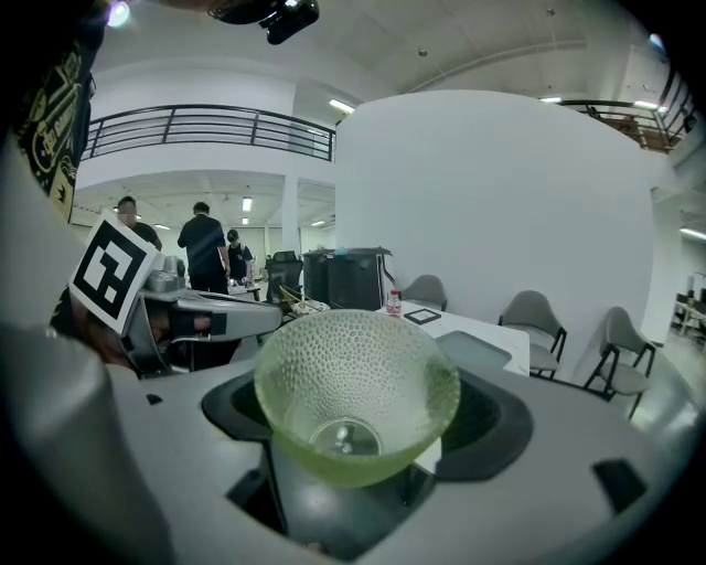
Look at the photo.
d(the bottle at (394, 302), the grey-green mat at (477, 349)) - 1ft
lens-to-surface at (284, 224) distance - 8ft
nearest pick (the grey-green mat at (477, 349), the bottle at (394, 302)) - The grey-green mat
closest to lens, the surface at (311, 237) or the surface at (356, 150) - The surface at (356, 150)
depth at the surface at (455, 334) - 2ft
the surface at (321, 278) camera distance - 7ft
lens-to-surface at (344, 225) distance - 9ft
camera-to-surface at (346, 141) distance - 8ft
